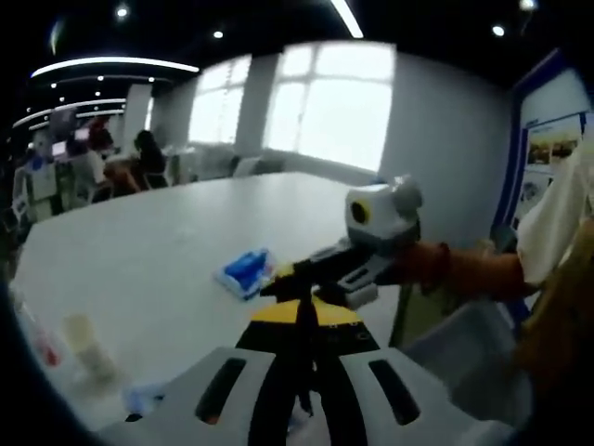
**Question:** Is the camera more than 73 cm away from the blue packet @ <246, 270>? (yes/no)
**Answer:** No

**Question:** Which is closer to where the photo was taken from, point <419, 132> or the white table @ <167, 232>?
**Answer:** Of point <419, 132> and the white table @ <167, 232>, the shallower in depth is the white table @ <167, 232>.

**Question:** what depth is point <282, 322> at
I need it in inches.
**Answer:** Seen from the camera, point <282, 322> lies at a depth of 3.1 in.

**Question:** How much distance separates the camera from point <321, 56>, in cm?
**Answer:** The camera is separated from point <321, 56> by 210.8 cm.

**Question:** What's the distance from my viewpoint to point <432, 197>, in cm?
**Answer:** The camera sees point <432, 197> at a depth of 190.5 cm.

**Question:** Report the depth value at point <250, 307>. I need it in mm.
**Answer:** The camera is separated from point <250, 307> by 335 mm.

